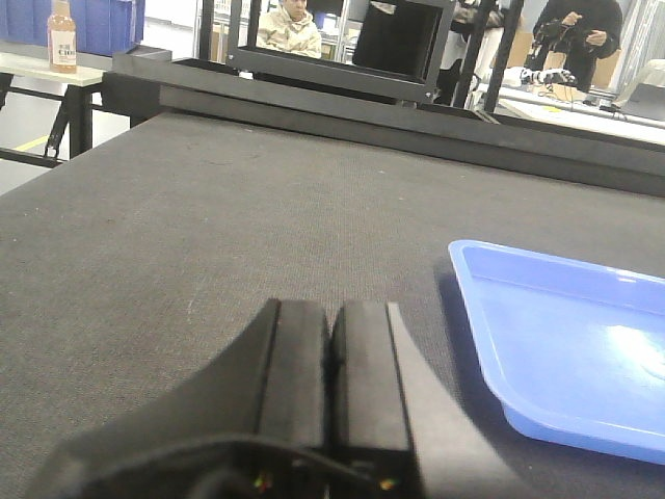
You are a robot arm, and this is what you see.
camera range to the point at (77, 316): 359 mm.
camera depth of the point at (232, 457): 63 mm.
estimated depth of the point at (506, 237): 651 mm.
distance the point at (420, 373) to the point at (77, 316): 330 mm.
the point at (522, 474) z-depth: 300 mm.
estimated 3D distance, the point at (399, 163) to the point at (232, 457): 840 mm.
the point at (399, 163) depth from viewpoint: 879 mm.
